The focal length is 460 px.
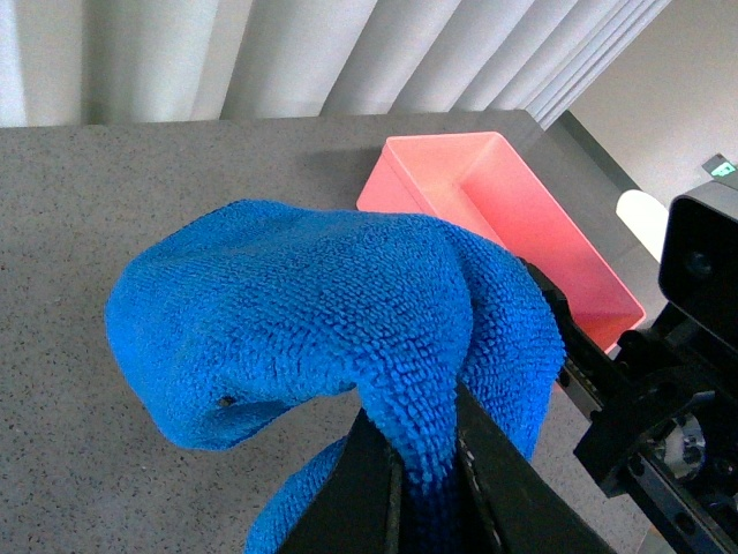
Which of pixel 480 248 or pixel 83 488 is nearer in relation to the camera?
pixel 480 248

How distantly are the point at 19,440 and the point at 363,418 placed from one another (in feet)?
1.06

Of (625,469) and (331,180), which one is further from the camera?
(331,180)

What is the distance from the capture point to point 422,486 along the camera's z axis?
0.07 meters

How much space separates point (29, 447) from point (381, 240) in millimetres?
315

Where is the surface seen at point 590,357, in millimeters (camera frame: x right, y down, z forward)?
(96, 32, 198)

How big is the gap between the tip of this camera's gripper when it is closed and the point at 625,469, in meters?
0.12

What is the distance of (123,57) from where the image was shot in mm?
459

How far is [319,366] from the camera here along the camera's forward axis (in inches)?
3.01

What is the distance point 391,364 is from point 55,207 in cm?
43.6

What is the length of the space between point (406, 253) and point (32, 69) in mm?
446

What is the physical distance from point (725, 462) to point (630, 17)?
102.0cm

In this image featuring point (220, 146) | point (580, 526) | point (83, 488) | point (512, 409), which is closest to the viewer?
point (580, 526)

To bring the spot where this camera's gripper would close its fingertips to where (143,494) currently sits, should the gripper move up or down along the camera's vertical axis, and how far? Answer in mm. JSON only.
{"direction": "down", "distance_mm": 121}

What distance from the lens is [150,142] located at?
494mm

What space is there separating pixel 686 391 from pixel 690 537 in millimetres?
47

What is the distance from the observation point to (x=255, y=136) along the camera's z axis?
0.58 m

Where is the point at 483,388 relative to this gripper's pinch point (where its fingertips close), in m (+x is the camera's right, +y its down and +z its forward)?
(0.017, 0.002, 0.003)

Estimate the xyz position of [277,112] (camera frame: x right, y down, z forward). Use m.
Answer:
(-0.124, -0.233, 0.624)

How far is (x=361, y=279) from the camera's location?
8.8 centimetres

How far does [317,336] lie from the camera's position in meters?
0.08

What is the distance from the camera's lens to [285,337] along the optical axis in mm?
82

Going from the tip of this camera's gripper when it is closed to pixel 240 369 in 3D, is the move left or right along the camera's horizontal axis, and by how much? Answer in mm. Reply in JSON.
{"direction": "left", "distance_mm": 34}

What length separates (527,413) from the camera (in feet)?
0.36

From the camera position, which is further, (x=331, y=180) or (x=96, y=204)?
(x=331, y=180)

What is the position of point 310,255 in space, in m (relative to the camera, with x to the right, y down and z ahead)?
(-0.012, -0.006, 0.099)

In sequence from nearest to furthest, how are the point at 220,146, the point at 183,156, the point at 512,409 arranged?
1. the point at 512,409
2. the point at 183,156
3. the point at 220,146
